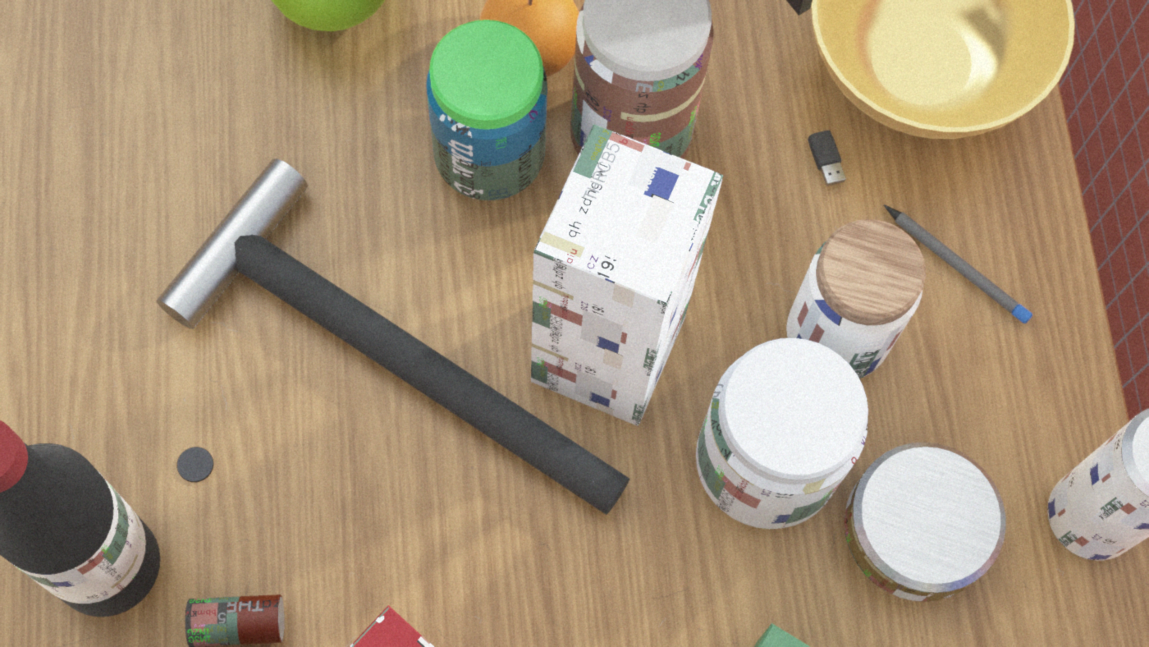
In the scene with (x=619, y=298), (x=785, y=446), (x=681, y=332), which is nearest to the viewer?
(x=619, y=298)

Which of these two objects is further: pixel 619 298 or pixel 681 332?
pixel 681 332

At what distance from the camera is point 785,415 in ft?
2.840

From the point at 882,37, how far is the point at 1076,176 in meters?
0.149

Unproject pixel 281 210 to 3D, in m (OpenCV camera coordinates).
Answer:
(-0.174, -0.067, 0.991)

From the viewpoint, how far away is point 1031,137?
1.043 meters

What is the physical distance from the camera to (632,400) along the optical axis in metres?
0.931

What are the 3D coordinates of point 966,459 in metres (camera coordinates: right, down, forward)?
(0.219, 0.076, 0.933)

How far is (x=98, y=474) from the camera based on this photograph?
0.812 m

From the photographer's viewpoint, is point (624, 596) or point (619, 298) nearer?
point (619, 298)

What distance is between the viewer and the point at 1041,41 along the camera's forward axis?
1.028 meters

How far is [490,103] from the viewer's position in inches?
36.16

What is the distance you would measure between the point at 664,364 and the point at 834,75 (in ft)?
0.656

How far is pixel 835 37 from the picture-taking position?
1.041 meters

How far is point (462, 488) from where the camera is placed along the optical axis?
954 millimetres

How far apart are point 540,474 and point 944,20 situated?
1.291ft

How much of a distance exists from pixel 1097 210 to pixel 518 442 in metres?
0.928
